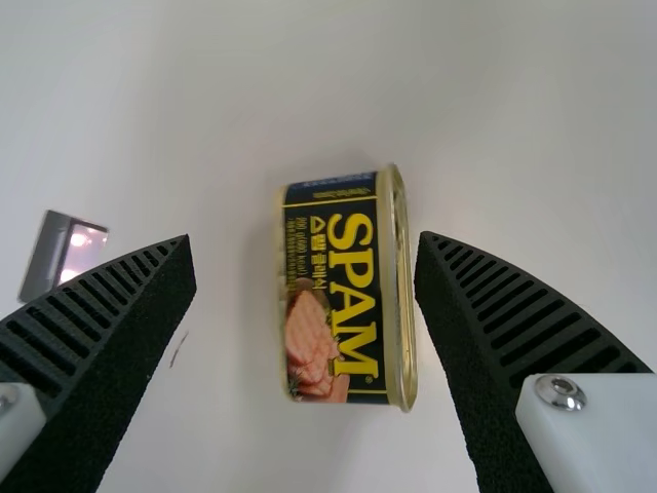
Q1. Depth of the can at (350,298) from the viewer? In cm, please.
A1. 15.7cm.

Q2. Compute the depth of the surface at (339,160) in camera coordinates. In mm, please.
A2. 228mm.

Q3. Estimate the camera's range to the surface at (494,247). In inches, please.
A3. 8.0in.

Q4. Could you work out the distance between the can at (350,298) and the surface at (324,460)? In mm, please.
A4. 109mm.

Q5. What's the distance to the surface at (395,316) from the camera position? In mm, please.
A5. 152mm.

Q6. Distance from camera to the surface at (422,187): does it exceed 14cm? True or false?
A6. True.

